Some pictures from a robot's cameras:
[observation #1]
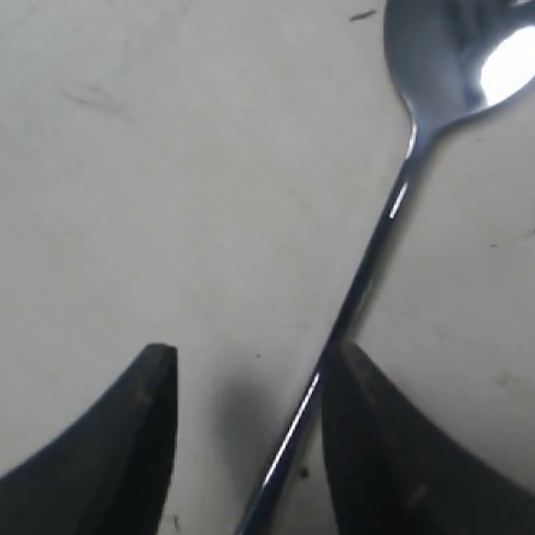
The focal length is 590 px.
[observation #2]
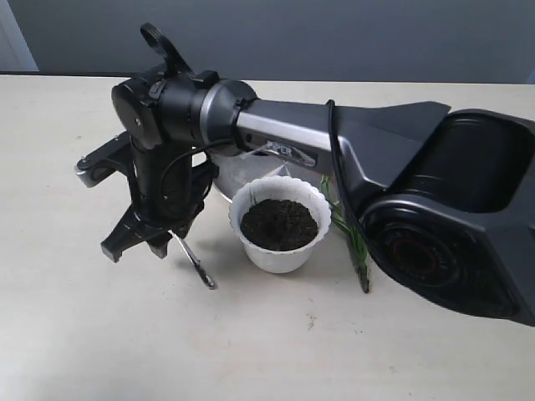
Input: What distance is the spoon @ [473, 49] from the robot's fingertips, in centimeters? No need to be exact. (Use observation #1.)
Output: 8 centimetres
